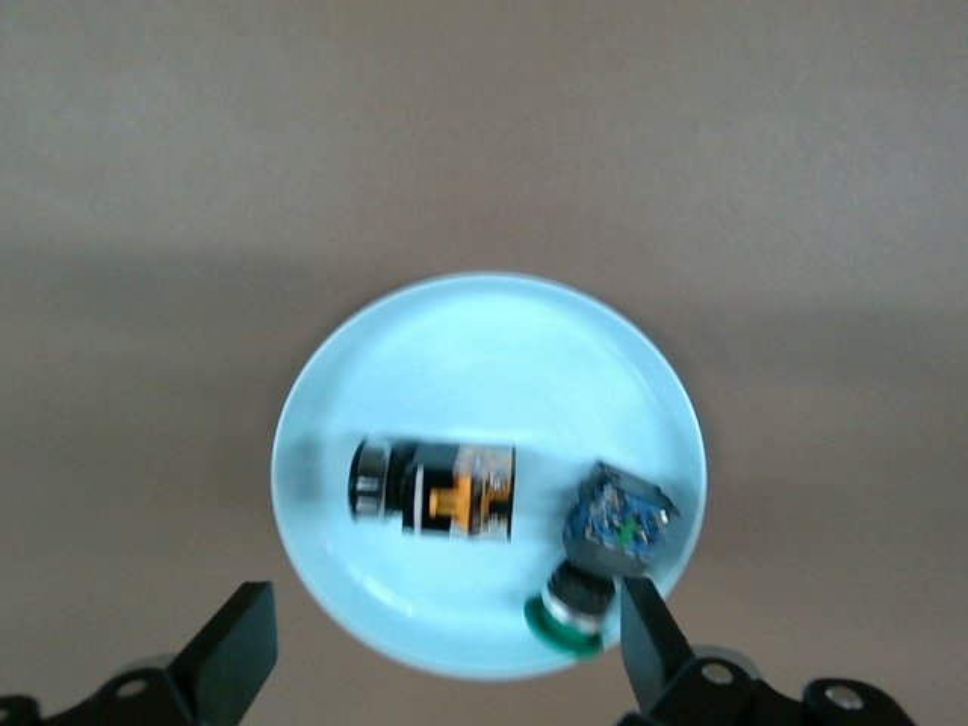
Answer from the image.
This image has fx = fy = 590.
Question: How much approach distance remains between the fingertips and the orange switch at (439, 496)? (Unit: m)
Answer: 0.068m

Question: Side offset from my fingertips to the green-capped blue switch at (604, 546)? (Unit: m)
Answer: 0.058m to the right

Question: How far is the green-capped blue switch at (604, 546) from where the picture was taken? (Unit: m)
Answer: 0.243m

